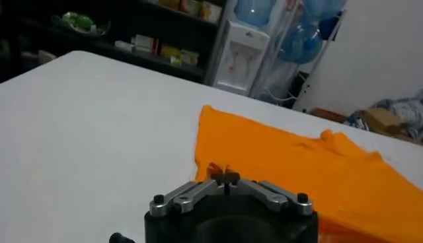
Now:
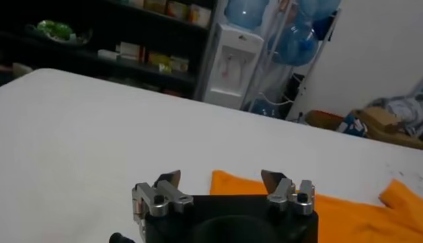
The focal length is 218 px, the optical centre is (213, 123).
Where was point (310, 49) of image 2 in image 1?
[315, 47]
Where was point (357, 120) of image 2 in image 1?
[360, 119]
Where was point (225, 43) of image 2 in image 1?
[233, 39]
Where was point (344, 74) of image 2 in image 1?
[349, 74]
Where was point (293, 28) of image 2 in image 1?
[299, 26]
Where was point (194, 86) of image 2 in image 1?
[202, 78]
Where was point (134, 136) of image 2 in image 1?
[148, 104]
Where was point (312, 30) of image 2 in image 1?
[317, 30]
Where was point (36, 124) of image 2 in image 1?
[76, 89]
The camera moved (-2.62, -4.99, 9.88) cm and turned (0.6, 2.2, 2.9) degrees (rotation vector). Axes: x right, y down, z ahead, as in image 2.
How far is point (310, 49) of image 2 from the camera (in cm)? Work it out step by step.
In image 1: (315, 47)
Lens distortion: small
Without the rotation = (315, 47) rotated by (-0.6, -2.2, -2.9) degrees = (301, 46)
Disparity in x = 301 - 310 = -9 px, too small to triangulate
Depth: about 140.5 cm
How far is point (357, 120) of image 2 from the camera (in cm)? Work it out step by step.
In image 1: (360, 119)
Lens distortion: small
Without the rotation = (360, 119) rotated by (-0.6, -2.2, -2.9) degrees = (348, 114)
Disparity in x = 348 - 357 = -9 px, too small to triangulate
Depth: about 192.1 cm
